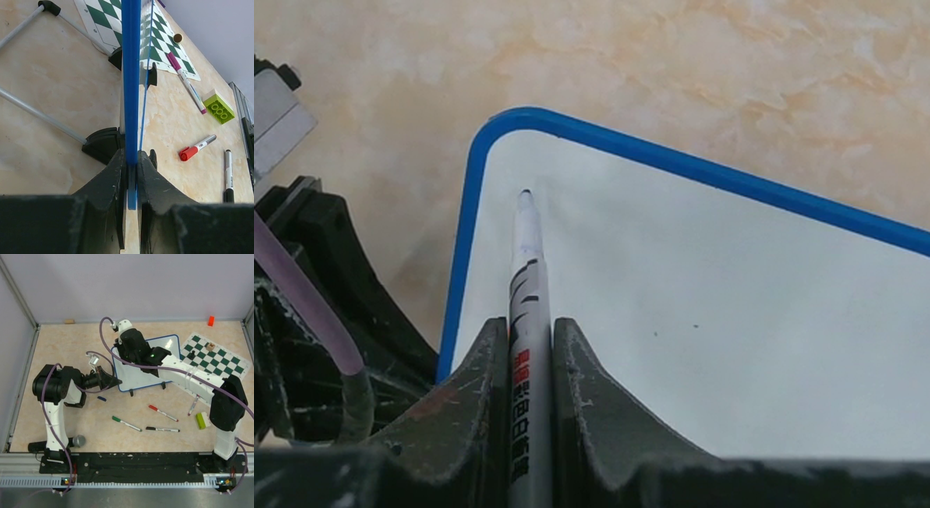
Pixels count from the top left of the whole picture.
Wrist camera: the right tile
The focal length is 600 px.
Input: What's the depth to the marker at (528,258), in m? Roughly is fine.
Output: The depth is 0.16 m.
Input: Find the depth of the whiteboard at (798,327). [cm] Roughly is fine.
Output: 21 cm.
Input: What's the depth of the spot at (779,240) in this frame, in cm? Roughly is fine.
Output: About 19 cm from the camera.
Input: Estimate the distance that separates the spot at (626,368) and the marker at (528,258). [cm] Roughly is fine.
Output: Roughly 9 cm.
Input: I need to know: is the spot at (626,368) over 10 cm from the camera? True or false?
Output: true
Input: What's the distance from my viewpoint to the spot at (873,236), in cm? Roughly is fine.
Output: Depth: 18 cm.
